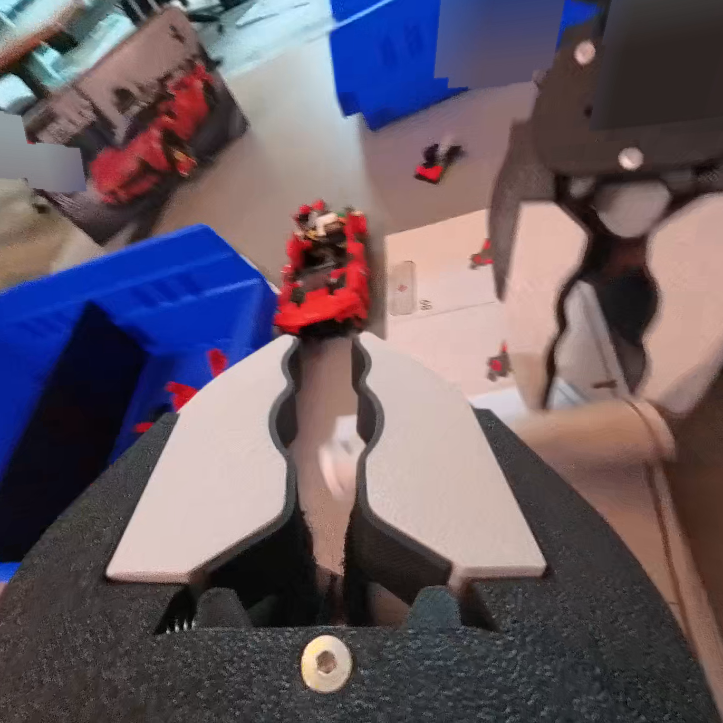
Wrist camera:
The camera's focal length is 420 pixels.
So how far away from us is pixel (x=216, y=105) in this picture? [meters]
0.534 metres
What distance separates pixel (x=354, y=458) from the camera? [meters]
0.245 metres
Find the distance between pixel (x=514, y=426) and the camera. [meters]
0.173 metres
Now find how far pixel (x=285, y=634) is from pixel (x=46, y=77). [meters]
3.141 metres
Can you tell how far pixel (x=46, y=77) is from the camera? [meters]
2.191 metres
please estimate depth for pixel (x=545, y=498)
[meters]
0.077 metres
